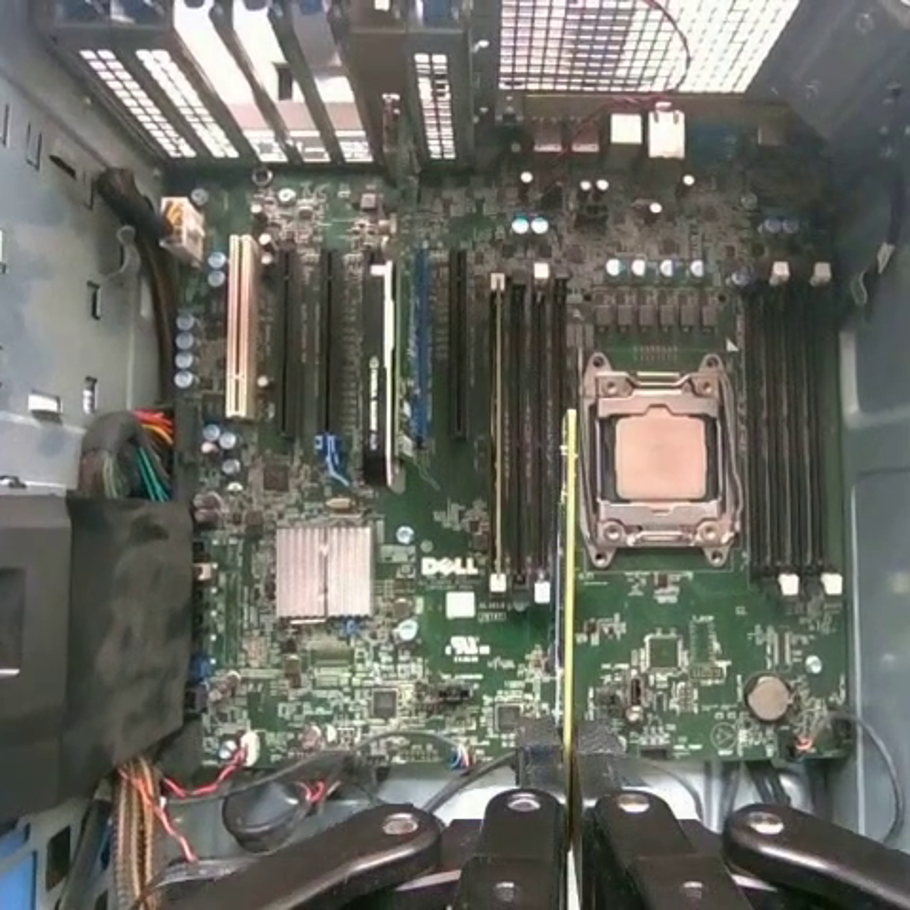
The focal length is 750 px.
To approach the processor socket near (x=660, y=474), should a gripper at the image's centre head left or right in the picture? right
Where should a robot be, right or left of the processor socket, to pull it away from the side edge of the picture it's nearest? left
